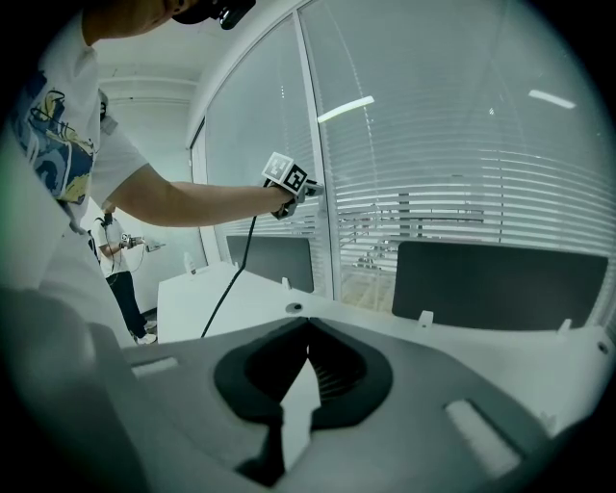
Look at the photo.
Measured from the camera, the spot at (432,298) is 31.0cm away.
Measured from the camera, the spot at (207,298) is 63.0cm away.
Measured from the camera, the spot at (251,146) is 66.4cm away.
